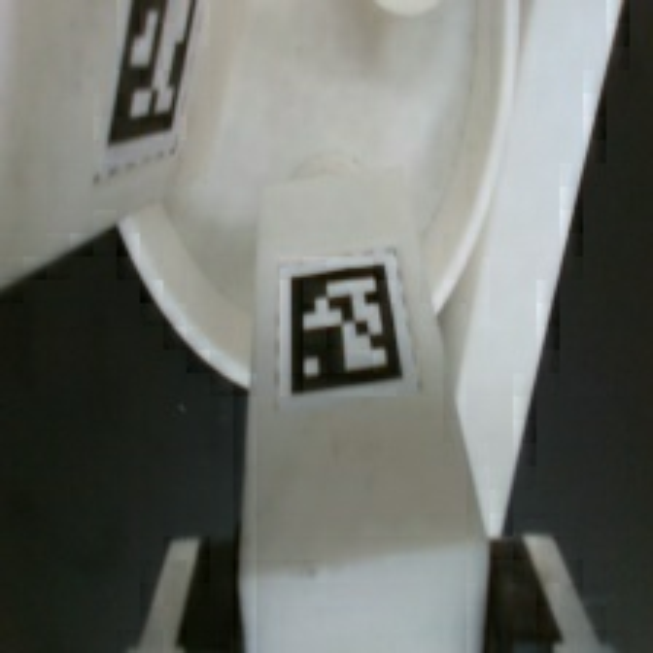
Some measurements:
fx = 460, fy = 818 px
The picture puts the round seat @ column 295, row 91 at a depth of 13.3 centimetres.
From the lens, the spot at pixel column 42, row 619 is about 18.1 centimetres away.
Looking at the spot at pixel column 619, row 313 and the spot at pixel column 354, row 118, the one further back is the spot at pixel column 619, row 313.
